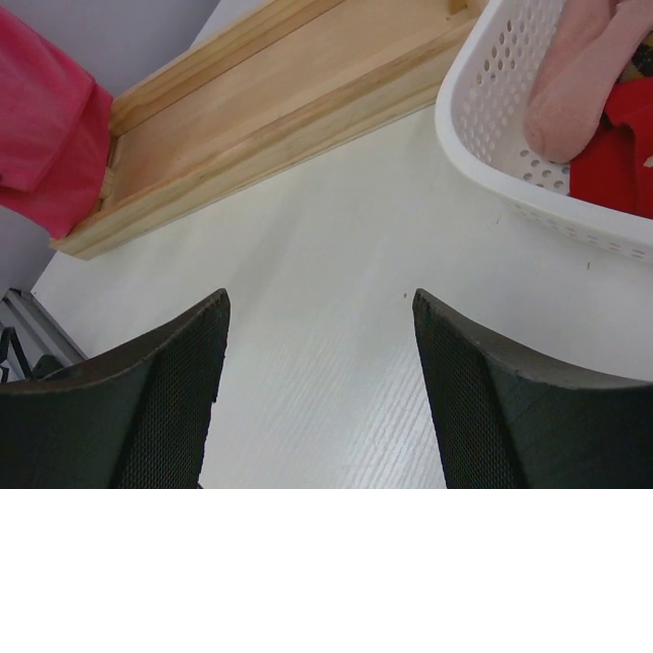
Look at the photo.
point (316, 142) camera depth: 39.1 centimeters.
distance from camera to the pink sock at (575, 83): 24.8 centimeters.
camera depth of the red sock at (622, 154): 23.0 centimeters.
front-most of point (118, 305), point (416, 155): Point (416, 155).
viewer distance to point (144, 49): 68.2 centimeters.
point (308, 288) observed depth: 34.6 centimeters.
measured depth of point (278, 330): 34.4 centimeters.
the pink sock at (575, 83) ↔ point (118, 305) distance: 49.3 centimeters.
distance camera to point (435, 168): 33.3 centimeters.
